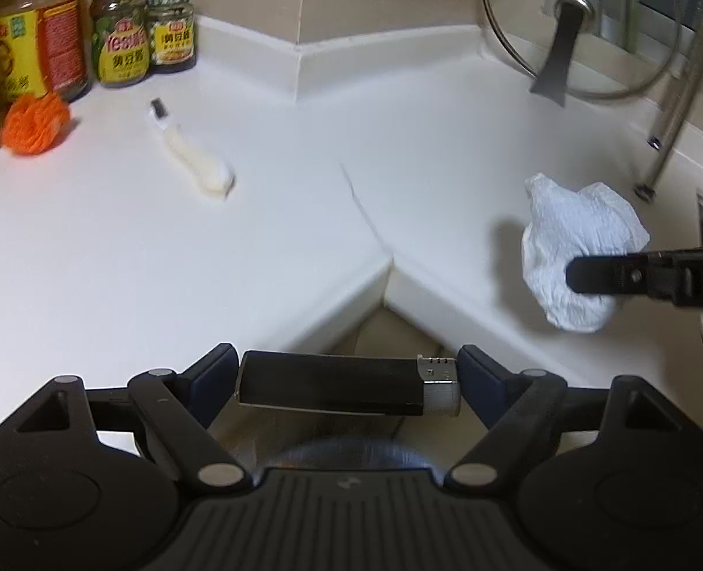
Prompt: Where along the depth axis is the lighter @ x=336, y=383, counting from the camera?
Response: 13.5cm.

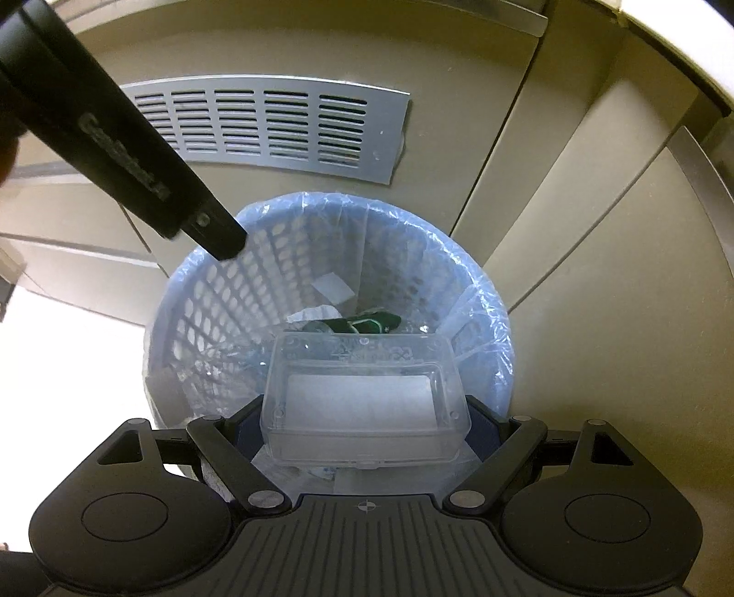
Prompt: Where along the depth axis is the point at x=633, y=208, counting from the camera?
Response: 10.7cm.

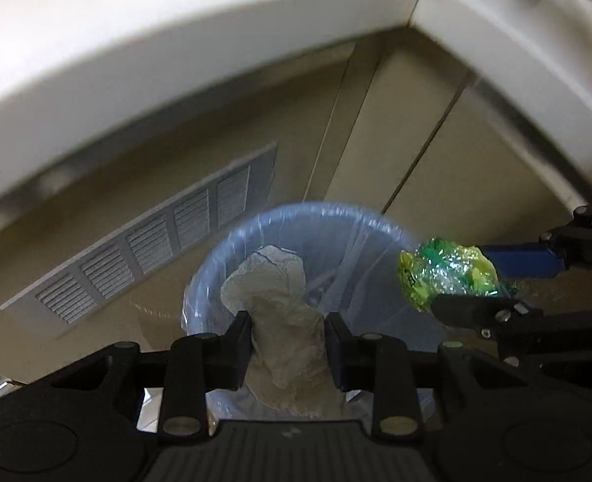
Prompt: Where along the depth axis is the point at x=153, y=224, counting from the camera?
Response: 23.1cm.

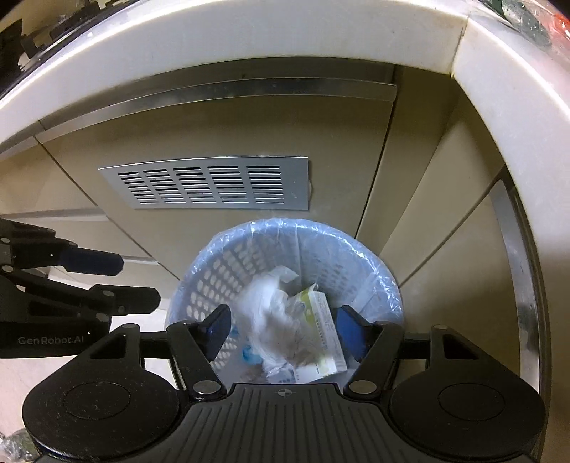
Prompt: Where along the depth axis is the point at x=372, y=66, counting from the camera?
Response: 12.6cm.

